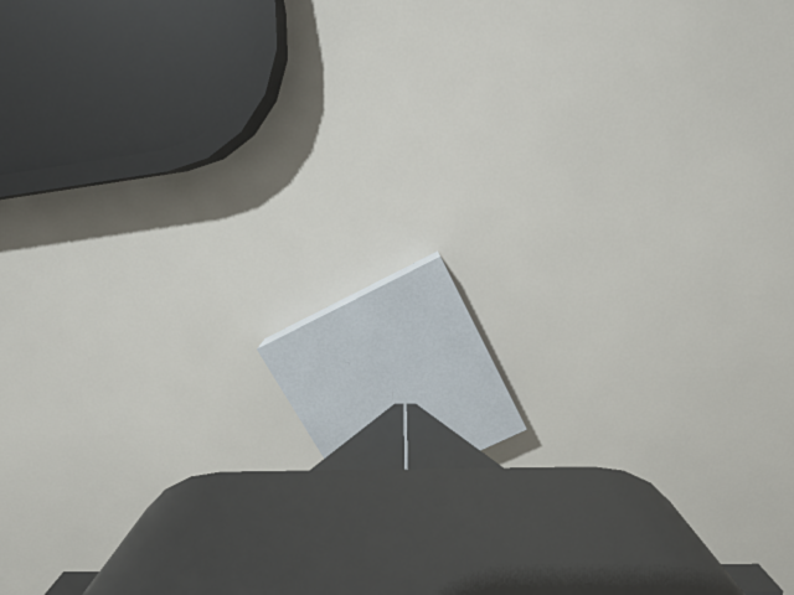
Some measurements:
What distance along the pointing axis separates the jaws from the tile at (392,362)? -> Roughly 0.4 in
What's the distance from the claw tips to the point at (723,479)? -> Roughly 4.4 in
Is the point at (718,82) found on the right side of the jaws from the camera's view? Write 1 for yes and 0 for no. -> 1
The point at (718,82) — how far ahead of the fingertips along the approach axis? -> Roughly 0.8 in
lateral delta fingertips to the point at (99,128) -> Left 3.2 in
